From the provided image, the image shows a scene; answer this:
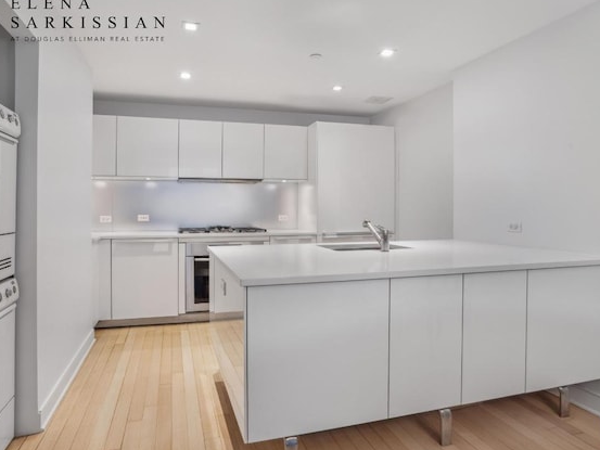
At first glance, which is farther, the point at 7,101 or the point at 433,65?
the point at 433,65

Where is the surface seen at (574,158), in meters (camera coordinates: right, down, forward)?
(1.66, -0.40, 2.46)

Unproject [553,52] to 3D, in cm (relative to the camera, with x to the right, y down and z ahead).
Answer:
(161, -110, 260)

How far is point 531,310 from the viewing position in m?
2.09

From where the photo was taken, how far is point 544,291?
2.12 meters

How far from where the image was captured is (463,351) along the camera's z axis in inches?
76.6

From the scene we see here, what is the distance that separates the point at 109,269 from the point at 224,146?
5.68 ft

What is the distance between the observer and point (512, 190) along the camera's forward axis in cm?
290

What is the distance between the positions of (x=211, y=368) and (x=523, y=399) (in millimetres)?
2058

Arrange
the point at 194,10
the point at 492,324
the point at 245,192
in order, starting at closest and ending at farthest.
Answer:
the point at 492,324
the point at 194,10
the point at 245,192

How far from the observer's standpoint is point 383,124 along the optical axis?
511cm

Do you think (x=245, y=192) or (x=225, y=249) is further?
(x=245, y=192)

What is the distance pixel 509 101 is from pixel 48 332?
333 cm

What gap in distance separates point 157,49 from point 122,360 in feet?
7.74

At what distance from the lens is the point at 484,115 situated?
316cm

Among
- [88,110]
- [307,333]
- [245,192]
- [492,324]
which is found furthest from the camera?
[245,192]

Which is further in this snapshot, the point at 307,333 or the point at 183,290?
the point at 183,290

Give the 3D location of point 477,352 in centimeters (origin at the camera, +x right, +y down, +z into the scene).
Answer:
(86, 62, 197)

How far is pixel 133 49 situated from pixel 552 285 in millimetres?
3138

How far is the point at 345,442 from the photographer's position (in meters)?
2.01

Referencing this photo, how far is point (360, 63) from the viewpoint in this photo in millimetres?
3363

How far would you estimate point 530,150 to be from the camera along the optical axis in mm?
2761

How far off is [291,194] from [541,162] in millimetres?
2969
